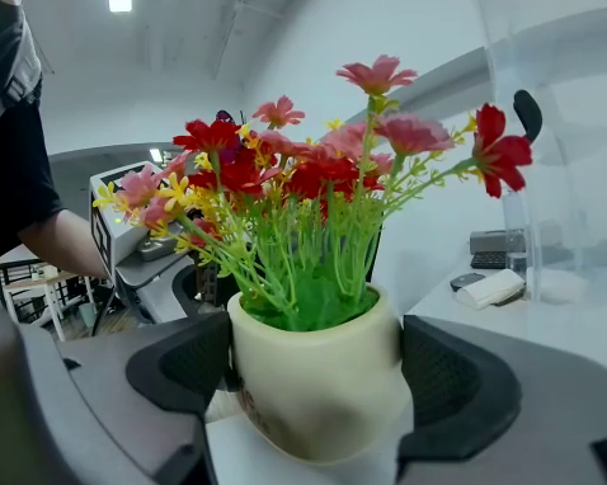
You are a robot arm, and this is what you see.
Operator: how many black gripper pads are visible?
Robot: There are two black gripper pads.
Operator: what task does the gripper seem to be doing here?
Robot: Gripping or moving a potted plant
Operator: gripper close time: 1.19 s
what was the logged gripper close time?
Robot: 1.19 s
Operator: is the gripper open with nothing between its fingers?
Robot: No, there's an object between its fingers.
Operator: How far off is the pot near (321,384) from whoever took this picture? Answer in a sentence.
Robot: By my estimate, the pot near (321,384) is 6.5 cm from the camera.
